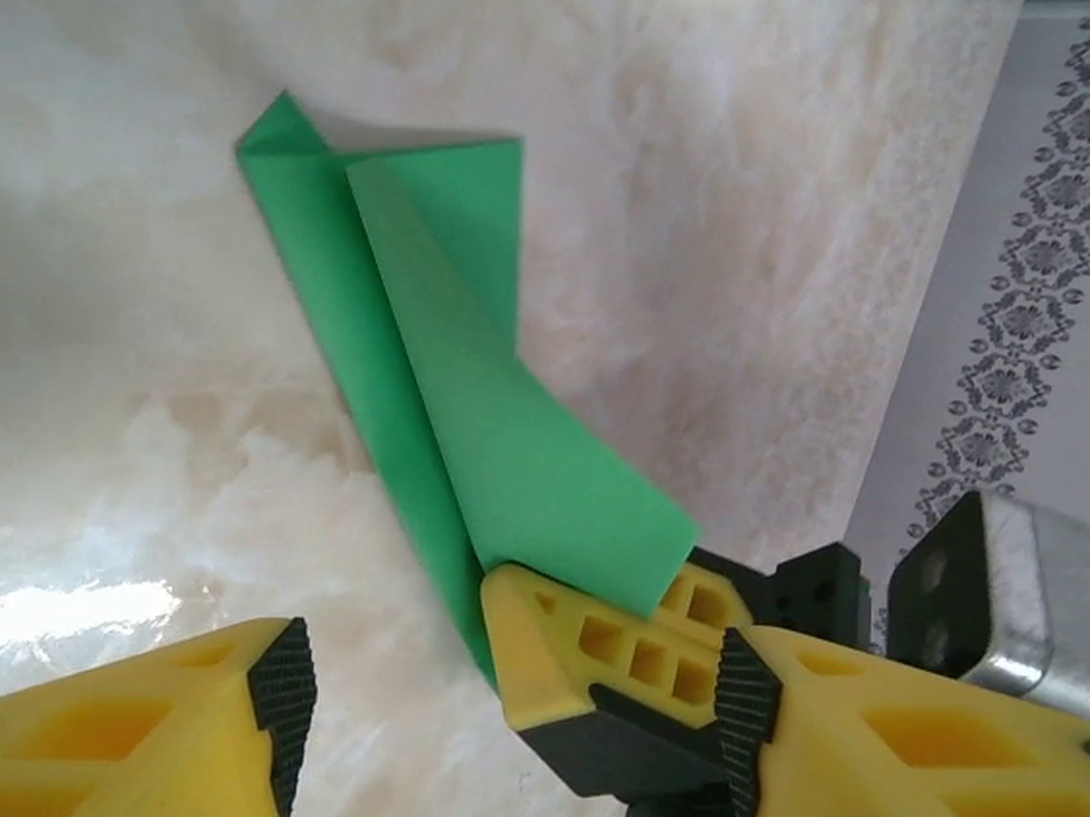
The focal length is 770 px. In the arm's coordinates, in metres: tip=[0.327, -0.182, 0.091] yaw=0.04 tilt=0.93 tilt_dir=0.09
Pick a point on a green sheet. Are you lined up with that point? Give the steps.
Green sheet: at (395, 241)
Going straight down, the gripper lands at: (183, 473)
Error right in the image ≈ 0.045 m
Error up in the image ≈ 0.035 m
Image right, in the arm's axes = (cos(yaw), sin(yaw)) = (cos(0.04), sin(0.04)) = (0.999, 0.040)
Image up, in the arm's axes = (-sin(yaw), cos(yaw)) = (-0.040, 0.999)
Move = error right * image right + error up * image up = 0.045 * (0.999, 0.040) + 0.035 * (-0.040, 0.999) = (0.044, 0.037) m
Target = tip + move = (0.327, -0.182) + (0.044, 0.037) = (0.371, -0.145) m
Length of the move = sqrt(0.044^2 + 0.037^2) = 0.057 m
Lined up (within 0.02 m)? 0.057 >= 0.02, so no
